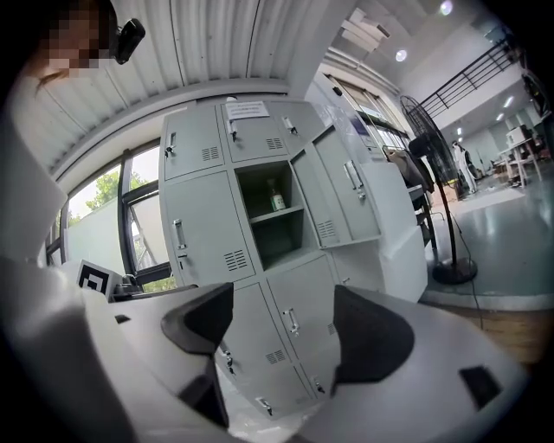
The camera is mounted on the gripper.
Which of the point at (274,309) and the point at (370,292) is the camera farther from?
=> the point at (274,309)
Give me the depth of the point at (398,207). I need it in mm.
=> approx. 610 mm
When you look at this photo, can you tell me which of the two, the point at (383,253) or the point at (242,319), is positioned farther away from the camera that took it?
=> the point at (383,253)
How far back from the lens is the point at (239,154) in mm?
=> approx. 512 mm
What's the range from the camera to the point at (183,218) in mm?
=> approx. 415 mm
Let me check the distance from the point at (242,319) to the point at (370,292). I need it in mm.
=> approx. 496 mm
What distance separates the point at (398,207) from the point at (183,218) in mm?
=> approx. 1071 mm
